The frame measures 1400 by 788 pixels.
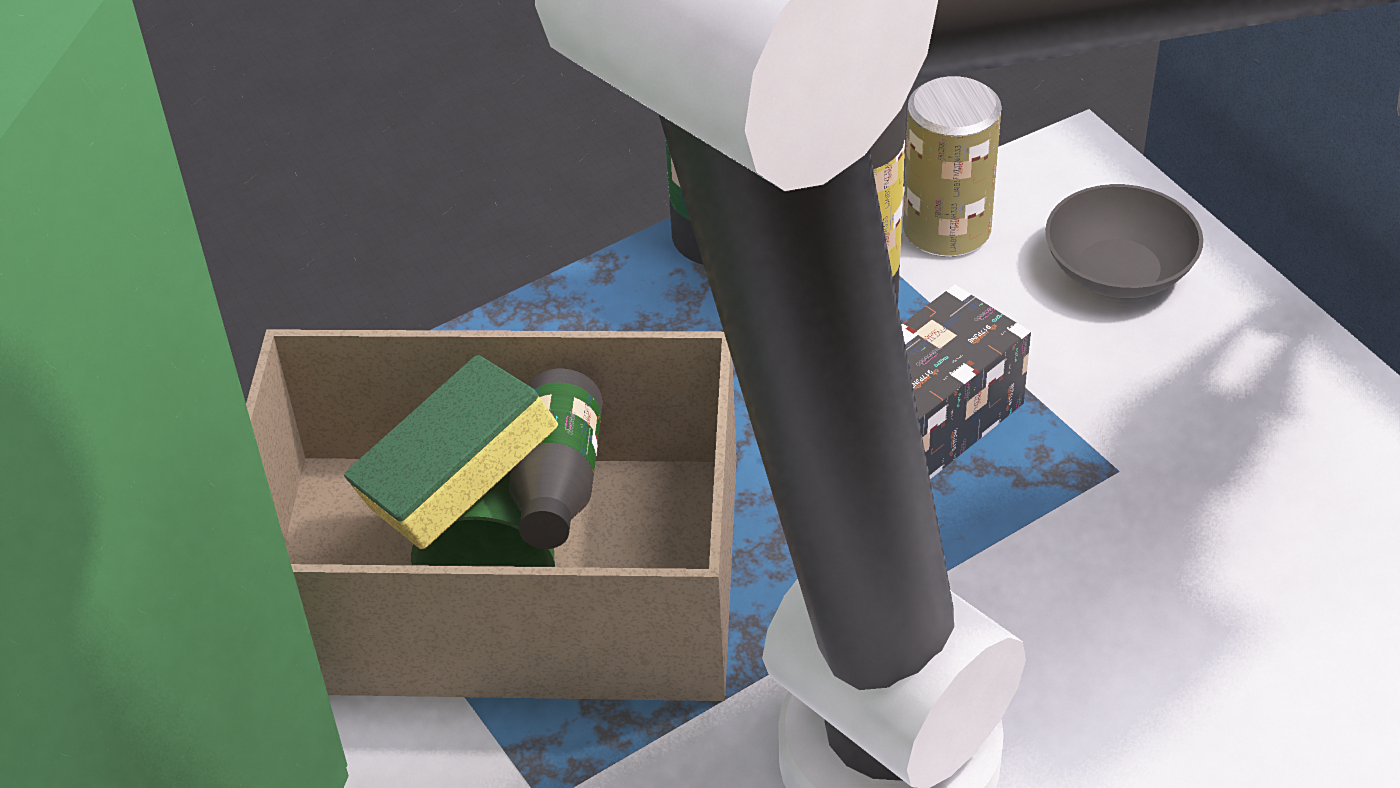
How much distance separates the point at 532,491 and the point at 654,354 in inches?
5.63

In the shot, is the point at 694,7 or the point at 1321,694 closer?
the point at 694,7

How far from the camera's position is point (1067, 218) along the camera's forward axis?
1.539 m

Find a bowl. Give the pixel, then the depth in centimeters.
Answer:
(1123, 239), 154.9 centimeters

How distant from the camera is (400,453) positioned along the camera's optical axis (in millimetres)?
1264

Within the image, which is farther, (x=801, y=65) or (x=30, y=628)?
(x=30, y=628)

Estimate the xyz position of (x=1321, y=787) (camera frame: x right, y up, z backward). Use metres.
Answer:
(0.362, -0.229, -1.219)

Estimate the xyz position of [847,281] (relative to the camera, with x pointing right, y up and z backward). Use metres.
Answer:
(0.060, 0.046, -0.848)

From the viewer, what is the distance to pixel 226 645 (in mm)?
1043

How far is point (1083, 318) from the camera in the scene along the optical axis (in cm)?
149.8

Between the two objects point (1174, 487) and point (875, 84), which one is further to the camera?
point (1174, 487)

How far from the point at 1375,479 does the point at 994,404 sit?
25.4cm

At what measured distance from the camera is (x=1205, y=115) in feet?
5.444

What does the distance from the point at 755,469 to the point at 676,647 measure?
20.2cm

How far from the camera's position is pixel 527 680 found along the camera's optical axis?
1.271m

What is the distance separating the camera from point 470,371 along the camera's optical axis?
1.293 meters

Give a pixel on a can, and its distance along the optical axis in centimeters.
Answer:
(951, 165), 148.1 centimeters

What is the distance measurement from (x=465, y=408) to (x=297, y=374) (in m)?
0.159

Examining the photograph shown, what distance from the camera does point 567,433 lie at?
1275mm
